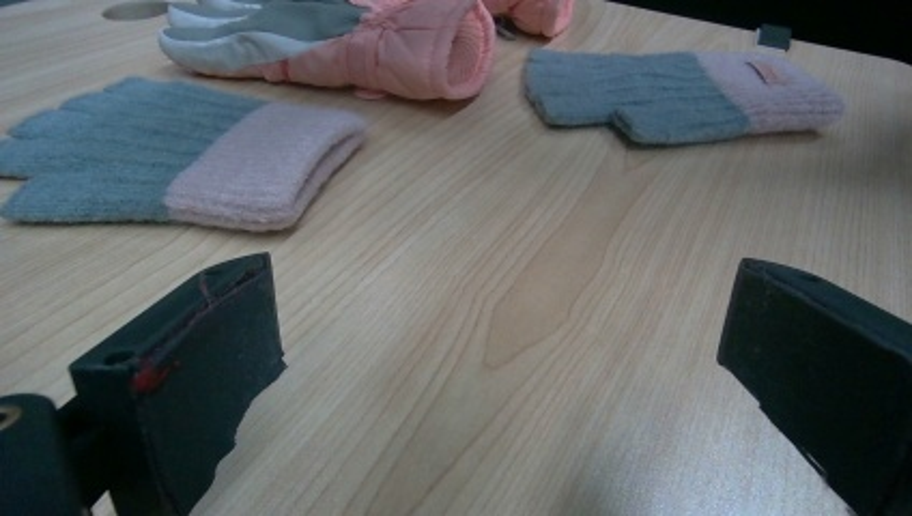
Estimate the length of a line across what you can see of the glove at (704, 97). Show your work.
Real size ≈ 16.3 cm
Edges: (527, 96), (839, 99)
Apparent size = √((839 - 527)² + (99 - 96)²) = 312 px
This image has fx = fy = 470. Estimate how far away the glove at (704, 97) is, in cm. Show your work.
Depth = focal length · real size / apparent size = 470 · 16.3 / 312 = 24.6 cm
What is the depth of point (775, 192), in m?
0.210
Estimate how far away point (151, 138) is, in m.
0.211
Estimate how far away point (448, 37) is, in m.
0.222
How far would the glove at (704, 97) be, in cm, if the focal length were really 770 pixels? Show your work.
Depth = focal length · real size / apparent size = 770 · 16.3 / 312 = 40.2 cm
